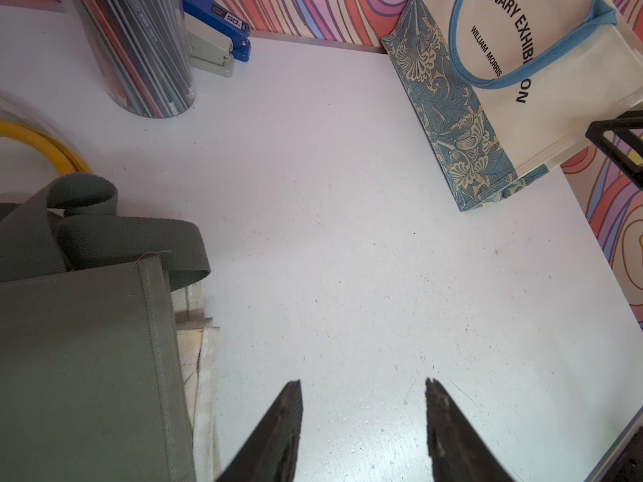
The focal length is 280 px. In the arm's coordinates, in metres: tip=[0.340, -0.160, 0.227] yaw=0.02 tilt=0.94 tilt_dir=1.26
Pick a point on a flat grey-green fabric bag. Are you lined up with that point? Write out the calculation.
Flat grey-green fabric bag: at (63, 361)
Going straight down, the gripper lands at: (274, 377)
Offset right in the image ≈ -0.144 m
Offset up in the image ≈ 0.013 m
Image right, in the arm's axes = (cos(yaw), sin(yaw)) = (cos(0.02), sin(0.02)) = (1.000, 0.020)
Image up, in the arm's axes = (-sin(yaw), cos(yaw)) = (-0.020, 1.000)
Move = offset right · image right + offset up · image up = -0.144 · (1.000, 0.020) + 0.013 · (-0.020, 1.000) = (-0.144, 0.010) m
Goal = tip + move = (0.340, -0.160) + (-0.144, 0.010) = (0.196, -0.150) m
Distance to move = √((-0.144)² + 0.010²) = 0.144 m
Lined up (within 0.02 m)? 0.144 ≥ 0.02, so no
